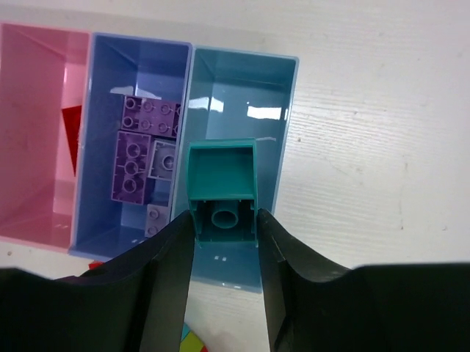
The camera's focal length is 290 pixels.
Prompt: Suppose another picture is butted against this photo's right edge. Is the purple-blue tray at <103, 110> nearer that shared border than the opposite edge?
Response: No

Prompt: If this photo were flipped left to right, which half would the part of the purple-blue tray at <103, 110> appear in, right or left?
Response: Right

